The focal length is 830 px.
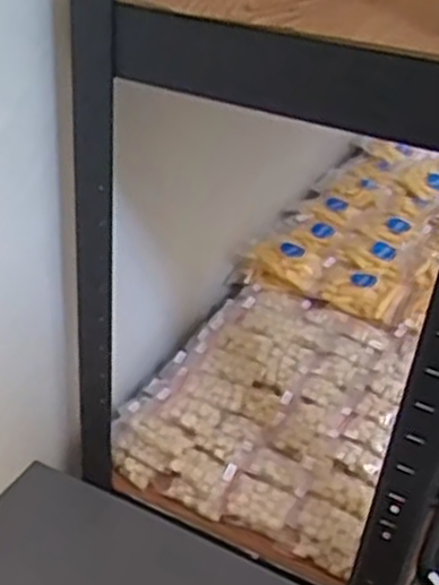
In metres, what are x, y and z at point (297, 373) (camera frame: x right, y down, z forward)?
(0.077, 0.083, 0.852)

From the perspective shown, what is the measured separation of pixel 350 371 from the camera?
85.9cm

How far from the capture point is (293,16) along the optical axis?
0.479 metres

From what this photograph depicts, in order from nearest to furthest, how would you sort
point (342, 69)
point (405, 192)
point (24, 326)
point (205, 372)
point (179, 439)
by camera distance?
point (342, 69) < point (24, 326) < point (179, 439) < point (205, 372) < point (405, 192)

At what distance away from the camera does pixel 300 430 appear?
0.781 m

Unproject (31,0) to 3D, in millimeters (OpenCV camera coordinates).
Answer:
(-119, -183, 517)

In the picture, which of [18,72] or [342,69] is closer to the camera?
[342,69]

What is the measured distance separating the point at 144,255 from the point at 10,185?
0.295 metres

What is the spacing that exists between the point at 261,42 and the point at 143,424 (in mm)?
383

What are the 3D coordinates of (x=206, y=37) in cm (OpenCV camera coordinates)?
(-0.9, -14.7, 48.8)

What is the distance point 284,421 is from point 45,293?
27.9cm

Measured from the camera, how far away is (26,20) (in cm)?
52.3

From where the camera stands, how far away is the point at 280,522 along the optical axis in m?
0.698

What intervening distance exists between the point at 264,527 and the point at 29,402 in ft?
0.737

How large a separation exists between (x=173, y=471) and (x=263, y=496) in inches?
3.21

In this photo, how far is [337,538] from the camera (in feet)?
2.254

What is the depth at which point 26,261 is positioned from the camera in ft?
2.047

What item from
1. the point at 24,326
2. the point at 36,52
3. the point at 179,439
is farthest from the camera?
the point at 179,439

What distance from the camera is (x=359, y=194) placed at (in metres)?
1.108

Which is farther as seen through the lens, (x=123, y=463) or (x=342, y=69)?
(x=123, y=463)

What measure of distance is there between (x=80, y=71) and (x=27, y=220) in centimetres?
12.4

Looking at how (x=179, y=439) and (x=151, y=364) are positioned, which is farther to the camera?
(x=151, y=364)

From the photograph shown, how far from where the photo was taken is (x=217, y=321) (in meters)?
0.886
